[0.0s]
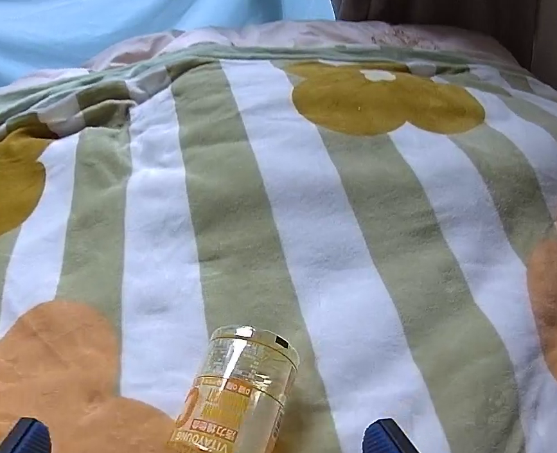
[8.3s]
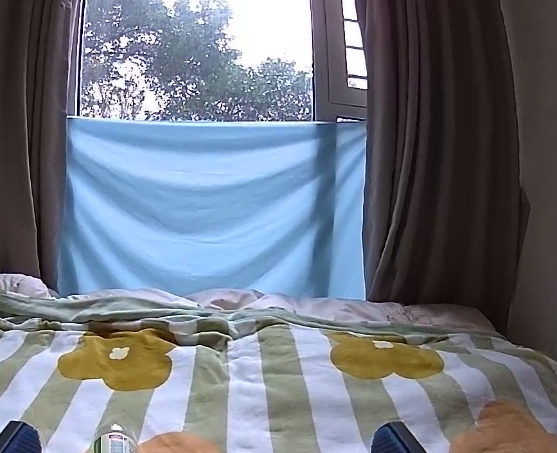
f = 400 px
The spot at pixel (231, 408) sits 61 centimeters from the camera.
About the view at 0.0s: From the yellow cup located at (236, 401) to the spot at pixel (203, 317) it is 11 centimeters.
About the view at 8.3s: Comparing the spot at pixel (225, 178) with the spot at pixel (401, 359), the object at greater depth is the spot at pixel (225, 178).
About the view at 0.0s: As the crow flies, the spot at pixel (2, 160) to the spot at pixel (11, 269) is 22 centimeters.
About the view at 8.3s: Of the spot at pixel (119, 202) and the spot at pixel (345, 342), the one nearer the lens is the spot at pixel (345, 342).
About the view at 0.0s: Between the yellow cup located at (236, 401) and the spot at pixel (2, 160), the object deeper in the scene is the spot at pixel (2, 160).
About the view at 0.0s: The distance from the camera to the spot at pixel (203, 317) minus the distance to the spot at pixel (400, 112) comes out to -14 centimeters.
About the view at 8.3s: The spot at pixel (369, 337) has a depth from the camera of 86 centimeters.
